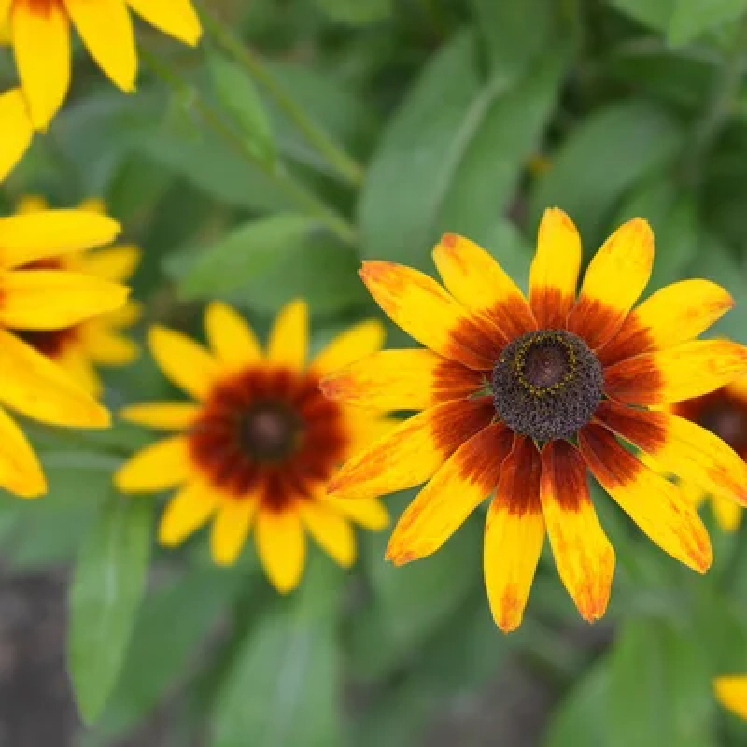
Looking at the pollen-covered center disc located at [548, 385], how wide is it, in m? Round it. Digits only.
0.02
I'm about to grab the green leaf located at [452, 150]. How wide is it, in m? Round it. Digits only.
0.04
